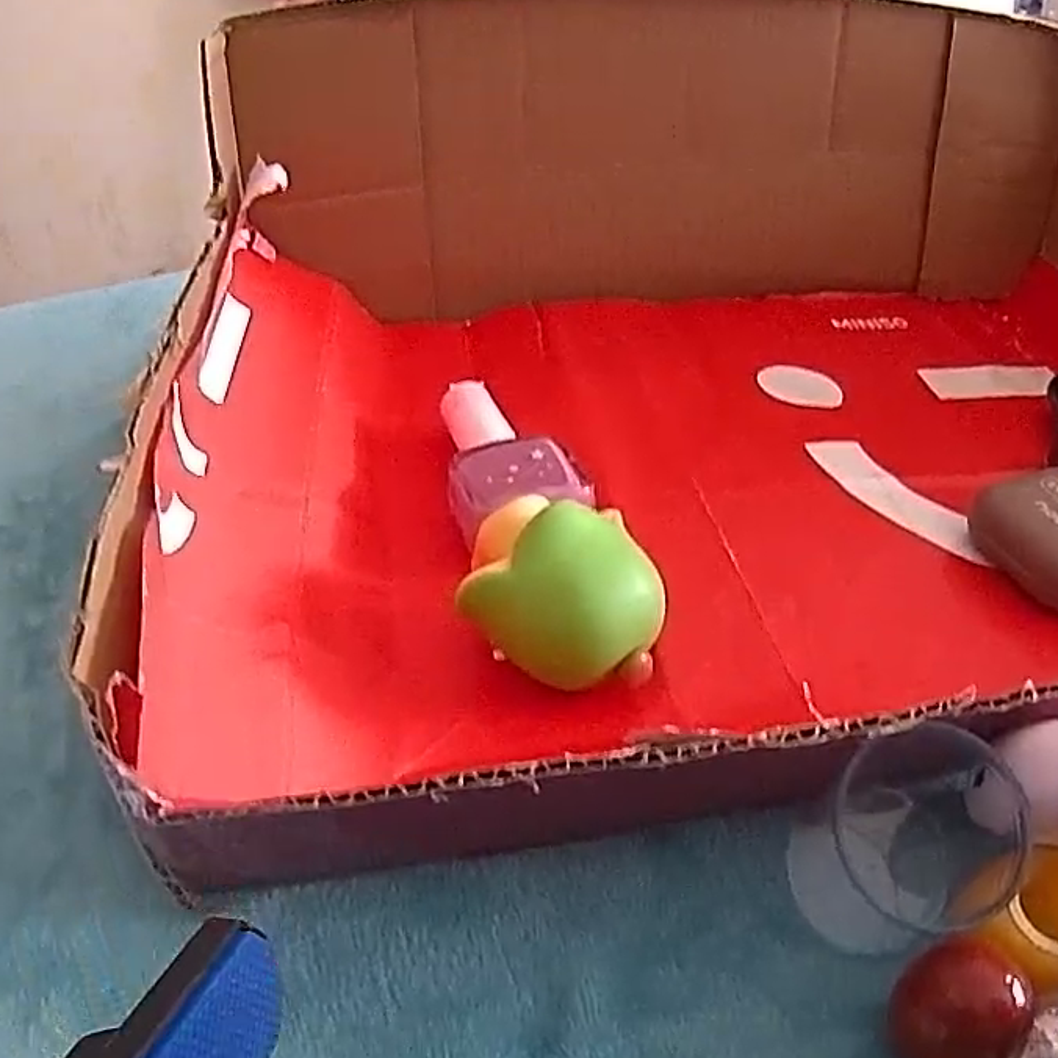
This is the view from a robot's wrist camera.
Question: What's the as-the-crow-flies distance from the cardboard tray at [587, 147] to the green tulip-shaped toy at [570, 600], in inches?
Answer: 8.5

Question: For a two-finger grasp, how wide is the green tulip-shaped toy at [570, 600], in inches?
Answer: 1.5

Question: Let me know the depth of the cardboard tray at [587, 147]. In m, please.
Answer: 0.327

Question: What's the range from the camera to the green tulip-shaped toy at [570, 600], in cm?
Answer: 20.7

